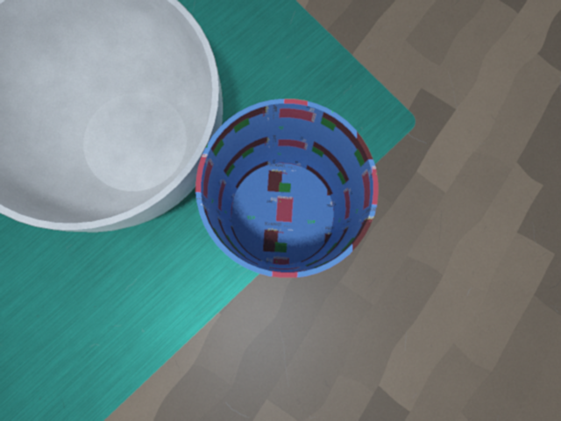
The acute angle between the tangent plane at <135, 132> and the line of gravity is 90°.
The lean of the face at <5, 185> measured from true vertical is 8°.
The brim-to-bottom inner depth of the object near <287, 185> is 112 mm.
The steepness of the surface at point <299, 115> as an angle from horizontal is 90°.
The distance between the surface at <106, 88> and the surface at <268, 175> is 163 mm.
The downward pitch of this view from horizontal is 82°.
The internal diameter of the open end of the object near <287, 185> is 96 mm.
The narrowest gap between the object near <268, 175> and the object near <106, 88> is 7 mm.
